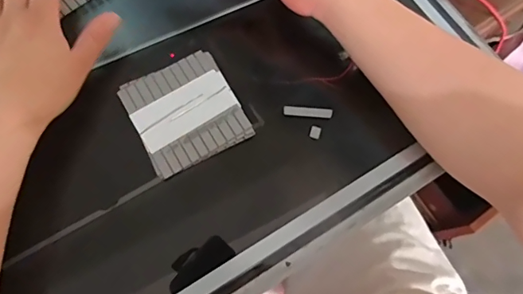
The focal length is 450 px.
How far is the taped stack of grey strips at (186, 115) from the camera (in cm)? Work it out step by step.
Endpoints: (138, 135), (231, 89)
Actual size ≈ 8.0 cm
Size in pixels = √((231 - 138)² + (135 - 89)²) = 104 px
Distance from the camera = focal length · actual size / size in pixels = 450 · 8.0 / 104 = 34.6 cm
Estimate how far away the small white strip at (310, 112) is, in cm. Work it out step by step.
Endpoints: (282, 110), (332, 114)
Actual size ≈ 4.0 cm
Size in pixels = √((332 - 282)² + (114 - 110)²) = 50 px
Distance from the camera = focal length · actual size / size in pixels = 450 · 4.0 / 50 = 36.0 cm
